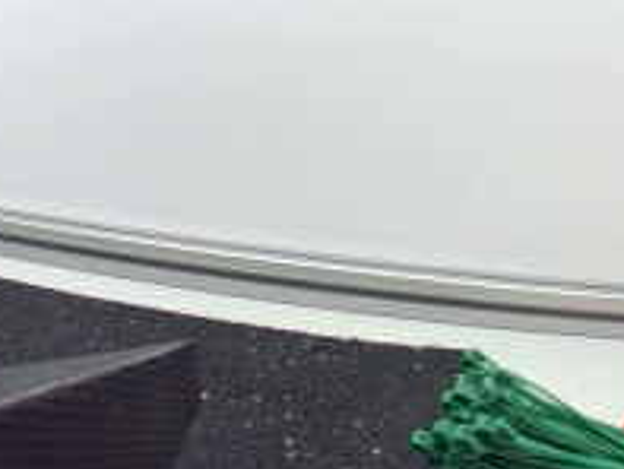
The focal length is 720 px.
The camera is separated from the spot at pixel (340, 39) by 24.1 inches.
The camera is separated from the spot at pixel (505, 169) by 24.0 inches.
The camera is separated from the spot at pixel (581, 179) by 23.4 inches.
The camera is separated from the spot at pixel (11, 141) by 28.4 inches.
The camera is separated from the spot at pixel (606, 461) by 10.4 inches.
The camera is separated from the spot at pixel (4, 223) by 27.5 inches.
